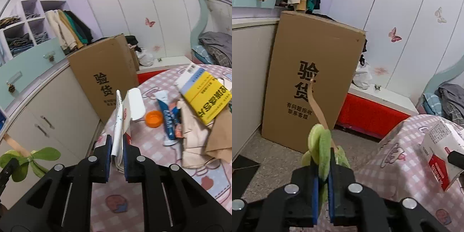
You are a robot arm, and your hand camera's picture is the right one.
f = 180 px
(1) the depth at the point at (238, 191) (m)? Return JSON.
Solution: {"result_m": 0.710}
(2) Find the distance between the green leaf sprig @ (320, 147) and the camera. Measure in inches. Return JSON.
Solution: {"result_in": 3.5}
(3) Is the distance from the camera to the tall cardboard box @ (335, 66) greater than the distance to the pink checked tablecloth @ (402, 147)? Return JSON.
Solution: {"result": true}
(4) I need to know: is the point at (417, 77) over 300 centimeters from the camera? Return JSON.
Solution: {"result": false}
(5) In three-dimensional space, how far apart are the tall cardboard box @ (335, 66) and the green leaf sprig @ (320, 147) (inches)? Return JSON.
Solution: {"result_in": 31.2}
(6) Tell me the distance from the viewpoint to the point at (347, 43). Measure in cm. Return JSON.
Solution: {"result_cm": 77.3}
